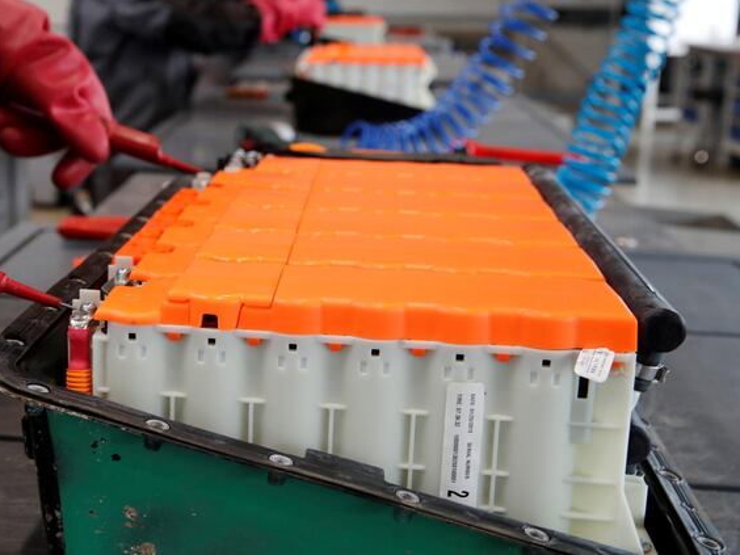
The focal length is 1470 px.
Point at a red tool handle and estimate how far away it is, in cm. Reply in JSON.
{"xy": [129, 143], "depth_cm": 143.0}
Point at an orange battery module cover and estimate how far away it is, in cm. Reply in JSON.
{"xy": [373, 259], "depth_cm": 105.0}
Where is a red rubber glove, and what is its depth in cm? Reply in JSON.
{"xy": [3, 67], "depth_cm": 139.8}
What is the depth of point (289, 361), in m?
0.991
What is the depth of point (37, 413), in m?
0.981
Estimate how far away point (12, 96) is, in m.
1.420
